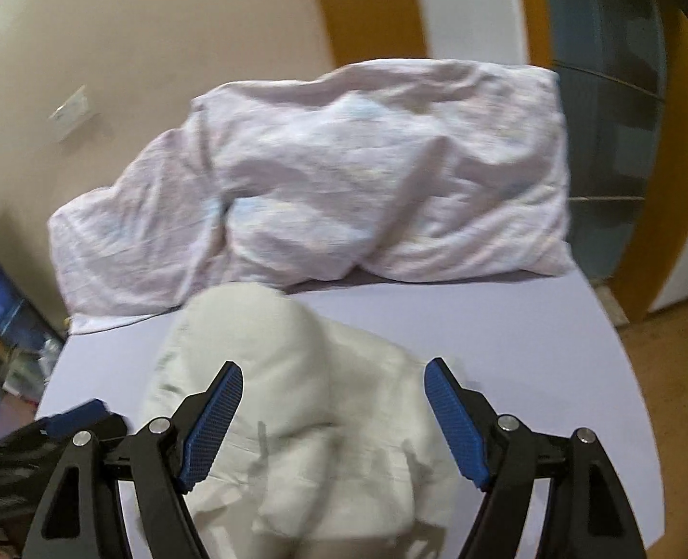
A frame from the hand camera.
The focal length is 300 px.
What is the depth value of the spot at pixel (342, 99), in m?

0.361 m.

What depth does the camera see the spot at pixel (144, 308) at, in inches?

20.2 in.

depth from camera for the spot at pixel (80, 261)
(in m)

0.474 m.

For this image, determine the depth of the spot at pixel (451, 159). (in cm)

34.6 cm.

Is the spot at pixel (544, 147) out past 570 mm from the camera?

Nope.

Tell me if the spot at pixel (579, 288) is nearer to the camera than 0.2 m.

Nope.

